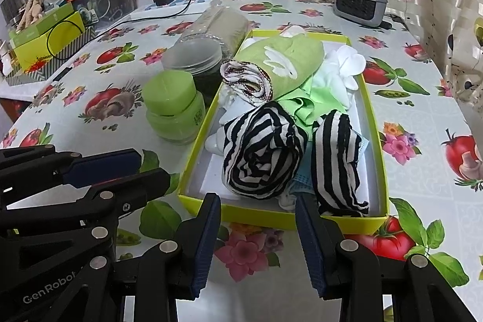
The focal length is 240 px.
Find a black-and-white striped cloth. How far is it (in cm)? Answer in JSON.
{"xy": [265, 144], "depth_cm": 16.6}
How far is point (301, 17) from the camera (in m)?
0.468
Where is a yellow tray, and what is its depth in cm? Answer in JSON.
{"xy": [232, 213], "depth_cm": 16.7}
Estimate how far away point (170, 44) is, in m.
0.410
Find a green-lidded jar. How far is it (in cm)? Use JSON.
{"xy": [175, 107], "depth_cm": 20.6}
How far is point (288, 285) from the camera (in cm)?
14.6
